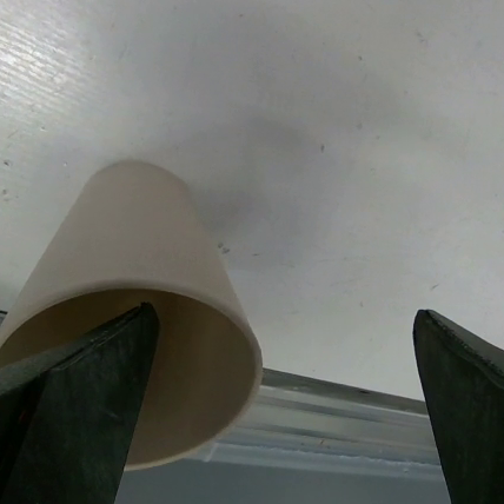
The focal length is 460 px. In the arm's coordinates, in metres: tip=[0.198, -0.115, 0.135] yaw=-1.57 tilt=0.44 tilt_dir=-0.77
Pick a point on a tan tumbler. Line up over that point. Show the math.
Tan tumbler: pixel (130, 246)
Spot straight below the gripper: (220, 172)
Error right in the image: about -0.044 m
Error up in the image: about 0.019 m, after correcting for the viewing angle (in raw pixels, the point is below the landing spot)
Image right, in the arm's axes = (cos(yaw), sin(yaw)) = (cos(-1.57), sin(-1.57)) = (0.001, -1.000)
Image up, in the arm's axes = (-sin(yaw), cos(yaw)) = (1.000, 0.001)
Move = error right * image right + error up * image up = -0.044 * (0.001, -1.000) + 0.019 * (1.000, 0.001) = (0.019, 0.044) m
New position = tip + move = (0.198, -0.115) + (0.019, 0.044) = (0.217, -0.071) m
Distance to move = sqrt(0.019^2 + 0.044^2) = 0.048 m
Already lined up (within 0.02 m)? 0.048 >= 0.02, so no
